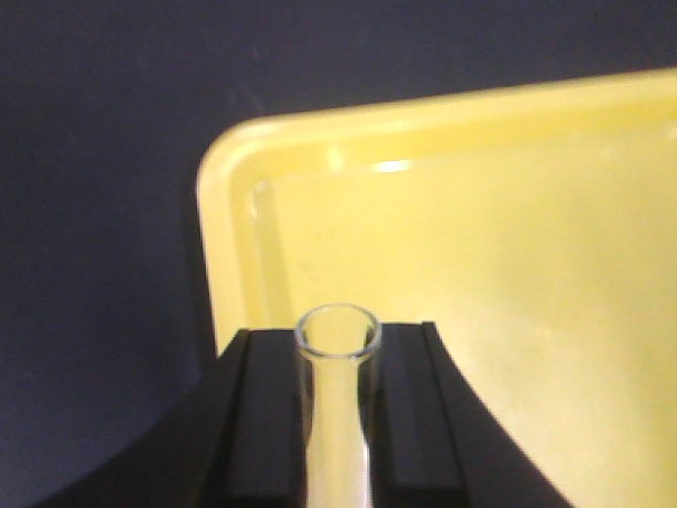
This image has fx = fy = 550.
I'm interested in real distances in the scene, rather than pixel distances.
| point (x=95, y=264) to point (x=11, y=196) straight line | 6cm |
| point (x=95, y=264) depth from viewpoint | 28cm |
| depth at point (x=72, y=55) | 30cm |
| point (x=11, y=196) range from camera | 28cm |
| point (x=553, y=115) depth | 31cm |
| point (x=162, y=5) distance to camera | 32cm |
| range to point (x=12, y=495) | 26cm |
